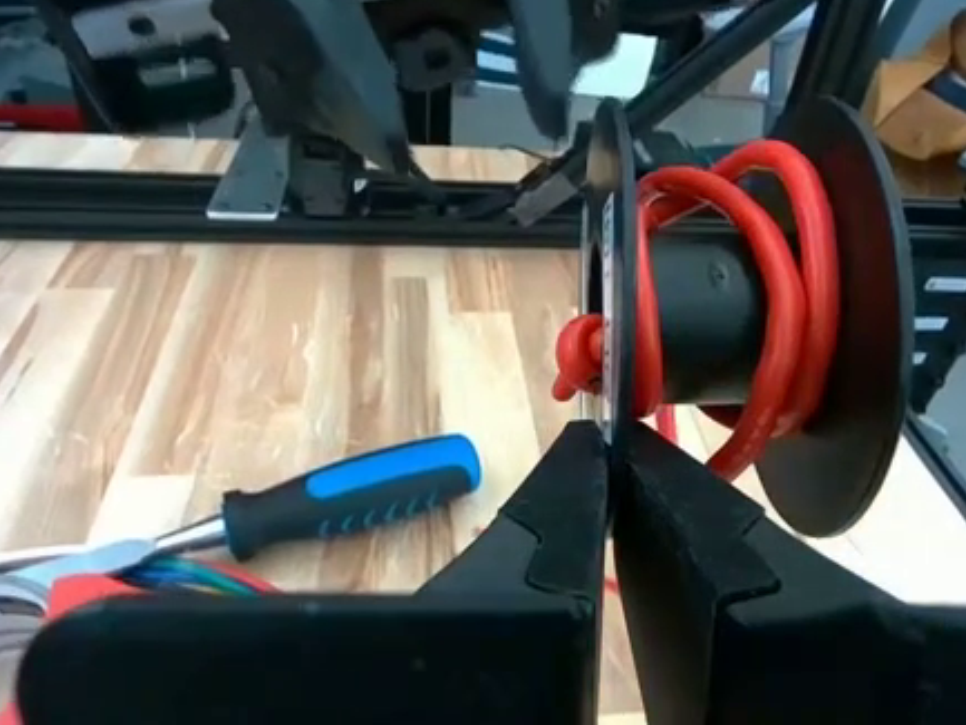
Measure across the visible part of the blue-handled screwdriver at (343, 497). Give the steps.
Actual size ≈ 14.7 cm
Opposite edges: (156, 550), (479, 460)
Size in the image = √((479 - 156)² + (550 - 460)²) = 335 px
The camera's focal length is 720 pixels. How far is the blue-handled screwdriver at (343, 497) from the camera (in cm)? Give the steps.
Distance = focal length · actual size / size in the image = 720 · 14.7 / 335 = 31.6 cm
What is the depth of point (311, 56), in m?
0.152
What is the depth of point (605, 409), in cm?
10.0
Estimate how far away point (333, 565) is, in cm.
33.3
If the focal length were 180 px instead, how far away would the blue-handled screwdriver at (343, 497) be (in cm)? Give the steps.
Distance = focal length · actual size / size in the image = 180 · 14.7 / 335 = 7.9 cm
